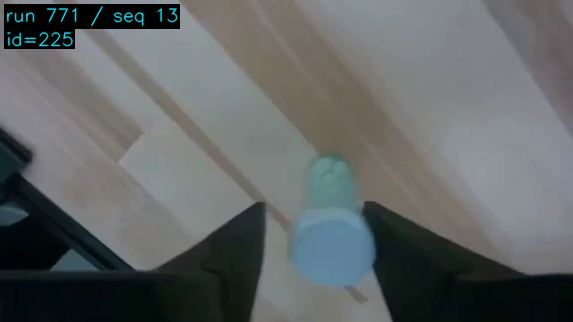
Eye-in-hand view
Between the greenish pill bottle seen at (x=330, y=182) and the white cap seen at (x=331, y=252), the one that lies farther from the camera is the greenish pill bottle.
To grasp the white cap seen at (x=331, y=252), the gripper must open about 2.6 centimeters.
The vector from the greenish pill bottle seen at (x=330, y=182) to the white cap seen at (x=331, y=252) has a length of 3.3 centimeters.
